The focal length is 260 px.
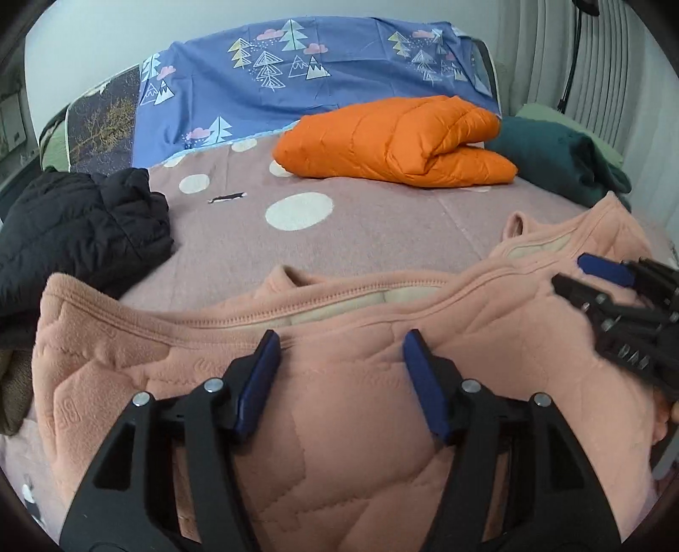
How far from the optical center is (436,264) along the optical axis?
19.5 centimetres

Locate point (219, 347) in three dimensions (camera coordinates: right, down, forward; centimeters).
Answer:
(-6.1, 3.9, 11.8)

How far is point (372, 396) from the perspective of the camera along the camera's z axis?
93 millimetres

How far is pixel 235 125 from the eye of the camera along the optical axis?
0.729m

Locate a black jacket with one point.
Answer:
(81, 229)

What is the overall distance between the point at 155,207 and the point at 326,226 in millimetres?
202

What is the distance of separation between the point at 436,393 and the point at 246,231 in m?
0.211

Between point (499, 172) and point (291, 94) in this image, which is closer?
point (499, 172)

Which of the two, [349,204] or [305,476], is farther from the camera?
[349,204]

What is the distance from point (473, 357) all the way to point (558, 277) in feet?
0.320

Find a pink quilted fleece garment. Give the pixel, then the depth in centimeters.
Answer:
[348,425], 8.4 centimeters

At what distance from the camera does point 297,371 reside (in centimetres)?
10.5

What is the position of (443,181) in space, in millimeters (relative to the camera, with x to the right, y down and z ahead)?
(113, -98, 261)

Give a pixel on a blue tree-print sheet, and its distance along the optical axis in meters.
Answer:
(297, 72), 0.715 meters

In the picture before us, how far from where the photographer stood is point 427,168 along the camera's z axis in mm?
253

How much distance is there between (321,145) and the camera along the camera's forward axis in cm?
34.3

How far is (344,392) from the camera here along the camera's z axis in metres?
0.095

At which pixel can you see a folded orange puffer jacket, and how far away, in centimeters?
[395, 140], 26.0 centimeters

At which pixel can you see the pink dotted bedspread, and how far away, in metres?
(340,229), 0.227 metres

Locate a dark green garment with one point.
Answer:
[560, 157]

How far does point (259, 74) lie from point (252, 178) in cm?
54.3

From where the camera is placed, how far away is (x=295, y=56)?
689mm

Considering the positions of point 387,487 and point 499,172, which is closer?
point 387,487
